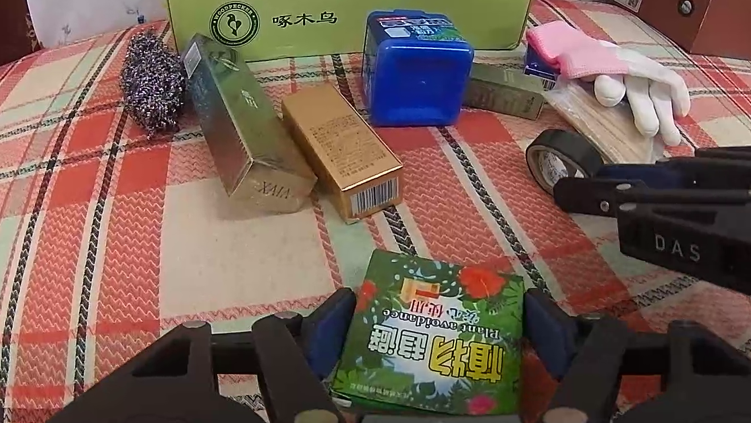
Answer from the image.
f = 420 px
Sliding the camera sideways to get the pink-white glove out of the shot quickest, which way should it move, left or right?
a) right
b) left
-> b
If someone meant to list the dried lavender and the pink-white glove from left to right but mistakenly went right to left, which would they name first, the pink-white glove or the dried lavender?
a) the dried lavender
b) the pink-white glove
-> b
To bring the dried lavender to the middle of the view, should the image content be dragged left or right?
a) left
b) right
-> b
